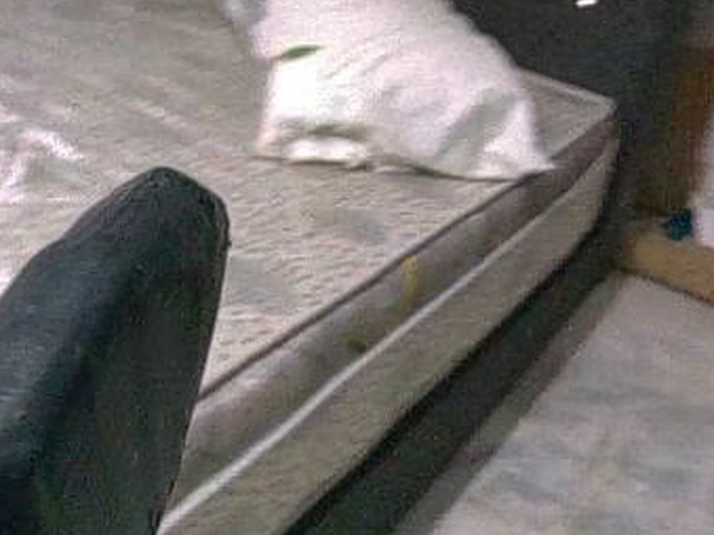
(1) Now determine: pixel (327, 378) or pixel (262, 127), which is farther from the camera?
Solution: pixel (262, 127)
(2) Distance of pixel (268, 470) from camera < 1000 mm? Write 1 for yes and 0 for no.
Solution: 1
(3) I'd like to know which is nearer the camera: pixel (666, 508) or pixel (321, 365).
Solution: pixel (321, 365)
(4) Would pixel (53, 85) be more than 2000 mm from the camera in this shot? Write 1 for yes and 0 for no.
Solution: 0
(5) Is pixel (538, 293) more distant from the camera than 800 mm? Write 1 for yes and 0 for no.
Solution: 1
